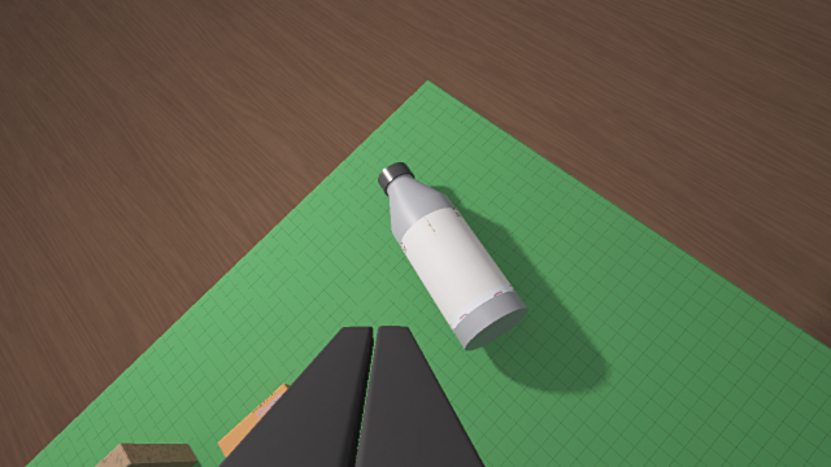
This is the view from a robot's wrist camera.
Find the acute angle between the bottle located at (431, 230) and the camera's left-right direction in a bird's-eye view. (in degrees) ~60 degrees
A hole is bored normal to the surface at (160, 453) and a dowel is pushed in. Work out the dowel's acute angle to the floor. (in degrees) ~0 degrees
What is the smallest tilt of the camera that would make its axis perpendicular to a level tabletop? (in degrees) ~26 degrees
